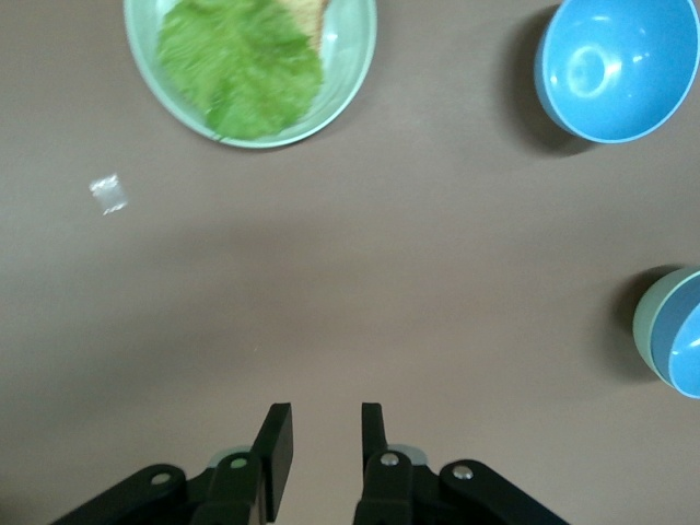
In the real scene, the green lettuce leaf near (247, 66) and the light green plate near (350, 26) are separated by 9.6 centimeters, point to point.
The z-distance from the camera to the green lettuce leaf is 34.4 centimeters.
